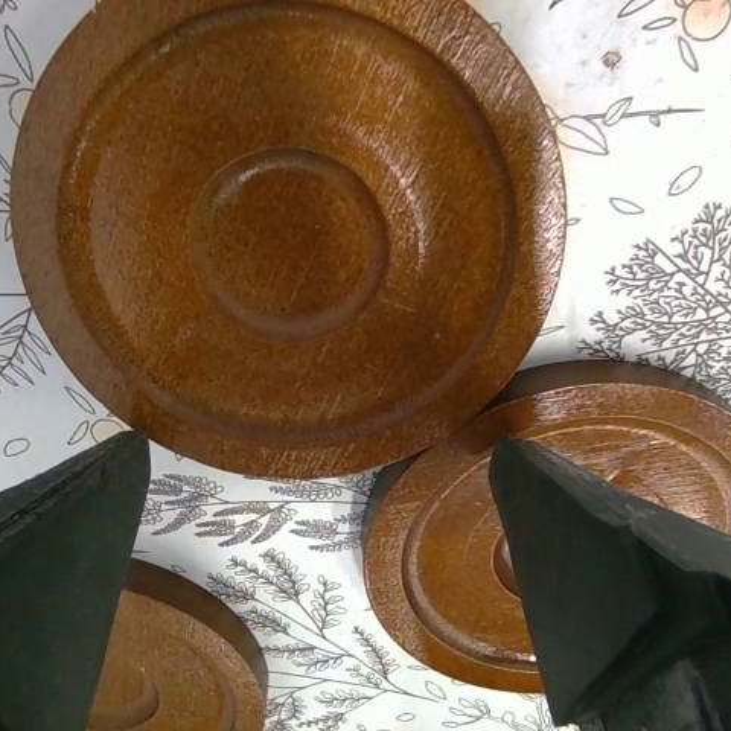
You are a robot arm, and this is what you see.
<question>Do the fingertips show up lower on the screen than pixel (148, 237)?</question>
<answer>Yes.</answer>
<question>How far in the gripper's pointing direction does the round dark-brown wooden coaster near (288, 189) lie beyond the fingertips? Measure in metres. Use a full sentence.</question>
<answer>The approach-axis offset between the TCP and the round dark-brown wooden coaster near (288, 189) is 0.028 m.</answer>
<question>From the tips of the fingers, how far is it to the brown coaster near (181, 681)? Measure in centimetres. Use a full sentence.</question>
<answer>The separation between the fingertips and the brown coaster near (181, 681) measures 10.4 cm.</answer>
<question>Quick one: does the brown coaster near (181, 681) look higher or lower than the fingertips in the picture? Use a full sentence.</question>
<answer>The brown coaster near (181, 681) is lower in the picture.</answer>
